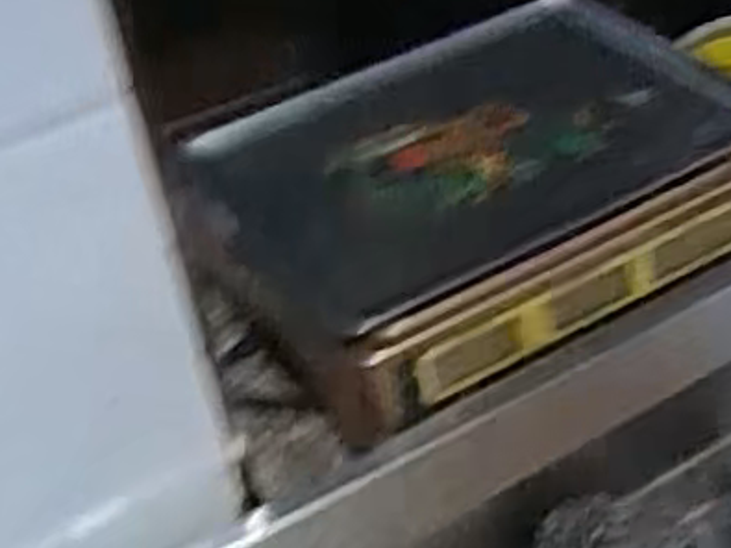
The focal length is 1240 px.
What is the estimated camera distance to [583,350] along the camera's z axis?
0.750m

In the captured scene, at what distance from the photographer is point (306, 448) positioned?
77.2 centimetres

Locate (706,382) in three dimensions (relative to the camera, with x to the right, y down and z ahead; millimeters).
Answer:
(212, 67, 767)

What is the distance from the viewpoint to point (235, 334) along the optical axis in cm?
79.8

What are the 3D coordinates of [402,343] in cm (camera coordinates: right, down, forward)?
(2.1, 4.0, 71.3)

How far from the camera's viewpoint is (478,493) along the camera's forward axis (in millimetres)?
707

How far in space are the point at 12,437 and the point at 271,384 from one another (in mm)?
244

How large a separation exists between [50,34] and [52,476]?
0.213 metres

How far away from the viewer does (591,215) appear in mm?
745

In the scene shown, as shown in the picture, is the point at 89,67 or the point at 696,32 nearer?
the point at 89,67

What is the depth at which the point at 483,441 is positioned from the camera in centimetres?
70.5

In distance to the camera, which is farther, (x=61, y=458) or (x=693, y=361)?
(x=693, y=361)

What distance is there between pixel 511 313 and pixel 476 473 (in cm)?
9.9

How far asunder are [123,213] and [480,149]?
1.082 ft

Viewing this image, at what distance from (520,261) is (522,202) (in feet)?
0.171

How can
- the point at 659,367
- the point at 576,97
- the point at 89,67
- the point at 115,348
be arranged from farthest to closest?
the point at 576,97 → the point at 659,367 → the point at 115,348 → the point at 89,67

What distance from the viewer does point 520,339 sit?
747mm

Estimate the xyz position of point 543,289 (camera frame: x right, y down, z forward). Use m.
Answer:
(0.107, 0.010, 0.746)

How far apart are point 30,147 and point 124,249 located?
0.200 ft

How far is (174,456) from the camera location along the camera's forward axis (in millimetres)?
641

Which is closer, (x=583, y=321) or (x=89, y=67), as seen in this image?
(x=89, y=67)

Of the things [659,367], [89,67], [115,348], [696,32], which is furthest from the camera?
[696,32]

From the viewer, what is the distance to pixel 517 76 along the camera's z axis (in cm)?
87.0
